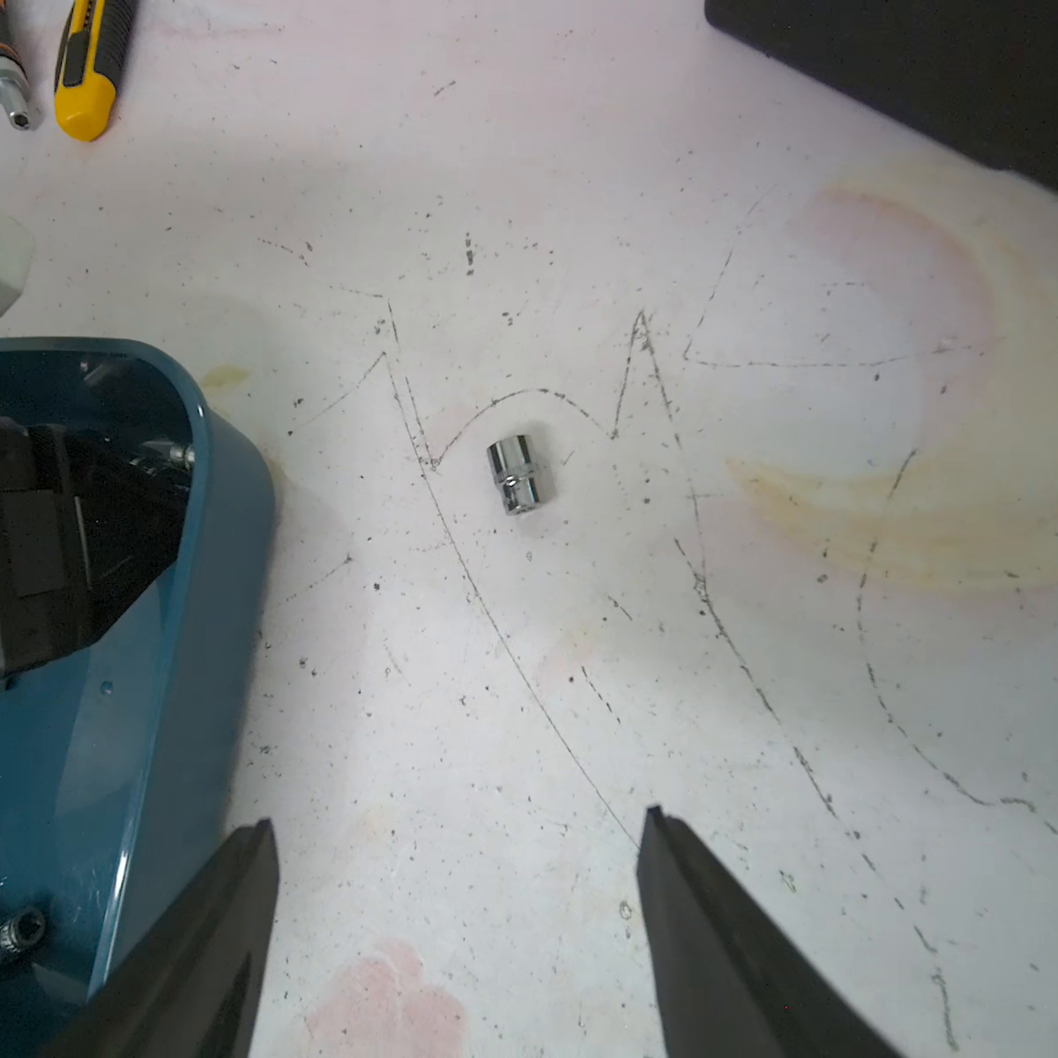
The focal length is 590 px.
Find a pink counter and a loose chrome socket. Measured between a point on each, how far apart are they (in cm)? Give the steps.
Pink counter: at (804, 642), depth ≈ 19.8 cm
Loose chrome socket: at (518, 475), depth ≈ 21.8 cm
Difference across the image ≈ 10.8 cm
Depth difference = 21.8 − 19.8 = 2.0 cm
Straight-line distance = √(difference across the image² + depth difference²) = √(10.8² + 2.0²) = 11.0 cm
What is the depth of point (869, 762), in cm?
18.7
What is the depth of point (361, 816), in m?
0.225
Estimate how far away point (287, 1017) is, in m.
0.217
